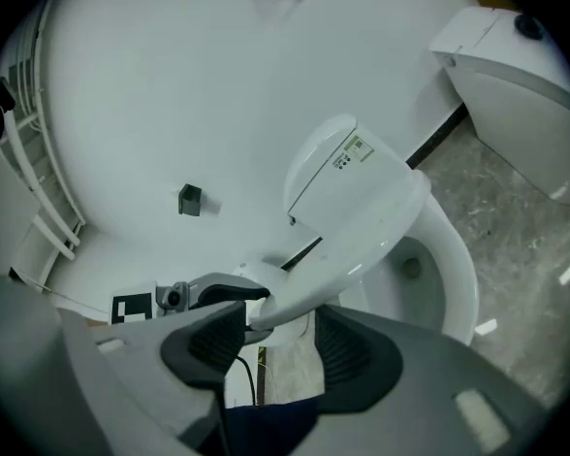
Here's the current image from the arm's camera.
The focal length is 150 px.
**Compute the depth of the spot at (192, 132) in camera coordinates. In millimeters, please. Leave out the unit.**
565

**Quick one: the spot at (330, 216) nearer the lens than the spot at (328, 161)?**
nope

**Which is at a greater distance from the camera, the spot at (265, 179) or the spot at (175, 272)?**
spot at (175, 272)

